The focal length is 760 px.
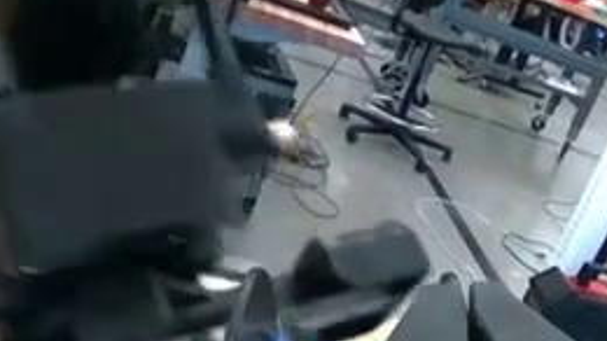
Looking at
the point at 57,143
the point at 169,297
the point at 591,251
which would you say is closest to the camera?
the point at 57,143

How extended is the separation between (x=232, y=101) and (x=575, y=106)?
5153 mm

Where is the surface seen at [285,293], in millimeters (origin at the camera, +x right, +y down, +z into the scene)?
(-5, 37, 230)

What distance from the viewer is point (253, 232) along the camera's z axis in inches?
103.37

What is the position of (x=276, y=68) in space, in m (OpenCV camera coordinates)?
(-0.083, -0.341, 2.578)

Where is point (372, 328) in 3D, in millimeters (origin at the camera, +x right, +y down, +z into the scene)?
(22, 50, 238)

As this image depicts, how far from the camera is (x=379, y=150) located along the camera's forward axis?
12.526 feet

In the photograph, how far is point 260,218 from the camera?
9.012ft

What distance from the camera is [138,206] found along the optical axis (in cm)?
17.0

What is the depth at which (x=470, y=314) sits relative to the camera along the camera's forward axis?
91mm

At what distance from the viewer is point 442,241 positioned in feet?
10.038

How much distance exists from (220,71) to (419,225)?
3011 millimetres

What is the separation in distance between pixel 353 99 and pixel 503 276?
1.583 m

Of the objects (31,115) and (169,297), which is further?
(169,297)

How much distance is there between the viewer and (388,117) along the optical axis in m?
3.869

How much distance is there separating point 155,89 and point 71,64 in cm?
4.3

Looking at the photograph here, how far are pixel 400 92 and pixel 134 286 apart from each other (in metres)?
3.881

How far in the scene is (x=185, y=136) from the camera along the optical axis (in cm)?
17.4

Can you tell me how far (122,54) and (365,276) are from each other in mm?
91

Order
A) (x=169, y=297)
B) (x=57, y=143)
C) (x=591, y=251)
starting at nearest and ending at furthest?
(x=57, y=143)
(x=169, y=297)
(x=591, y=251)

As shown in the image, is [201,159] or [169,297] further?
[169,297]

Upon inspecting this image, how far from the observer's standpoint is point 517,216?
3538mm
